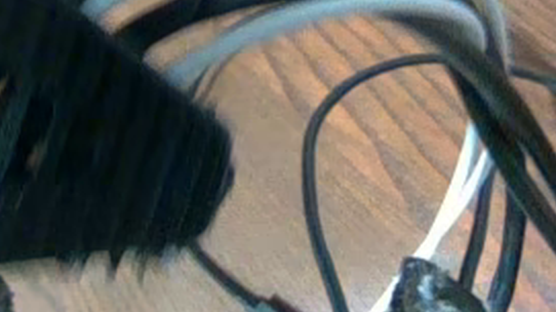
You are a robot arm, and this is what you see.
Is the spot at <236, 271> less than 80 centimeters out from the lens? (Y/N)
Y
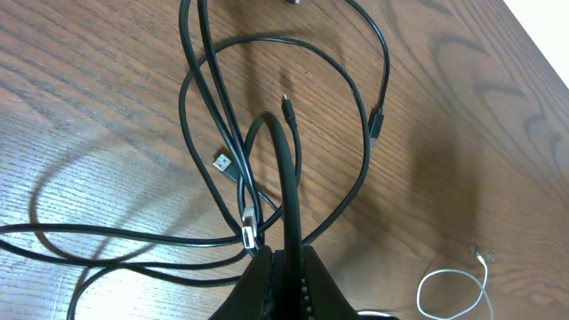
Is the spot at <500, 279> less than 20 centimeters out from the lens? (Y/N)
N
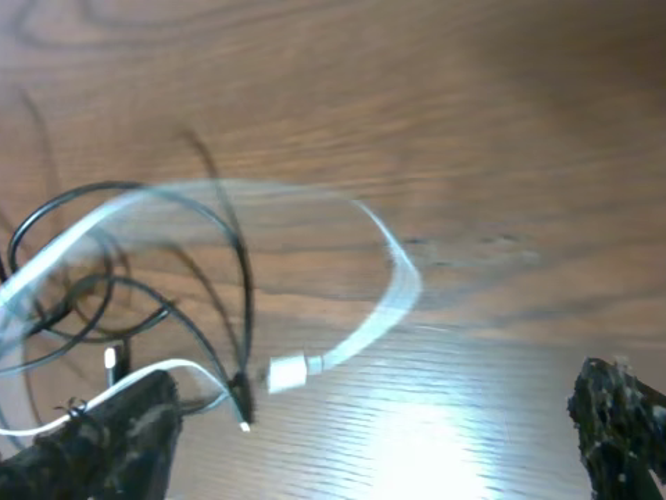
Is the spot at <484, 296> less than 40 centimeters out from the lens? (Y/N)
Y
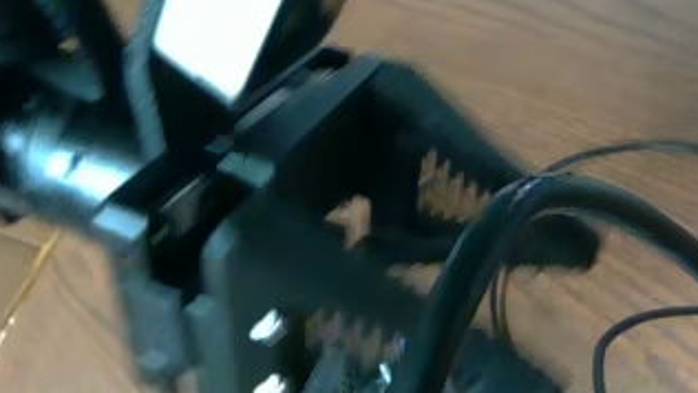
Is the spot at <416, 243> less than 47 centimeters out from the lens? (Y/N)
Y
